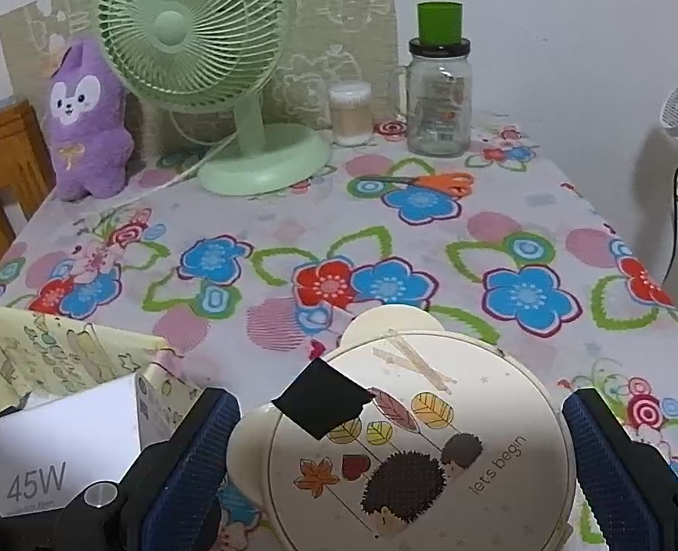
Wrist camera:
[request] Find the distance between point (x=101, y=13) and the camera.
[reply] 0.403 m from the camera.
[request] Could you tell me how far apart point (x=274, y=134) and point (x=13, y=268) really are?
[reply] approx 0.384 m
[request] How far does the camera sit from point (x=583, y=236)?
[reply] I'd say 0.416 m.
